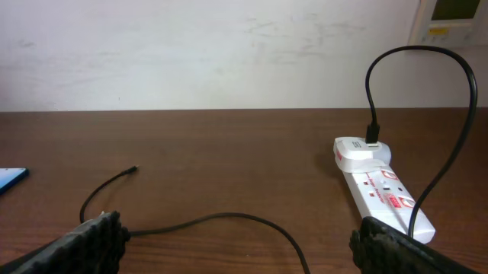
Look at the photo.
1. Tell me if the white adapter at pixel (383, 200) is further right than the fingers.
yes
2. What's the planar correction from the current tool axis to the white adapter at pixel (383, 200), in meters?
0.173 m to the right, 0.126 m down
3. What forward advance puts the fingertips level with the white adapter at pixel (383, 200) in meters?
approx. 0.171 m
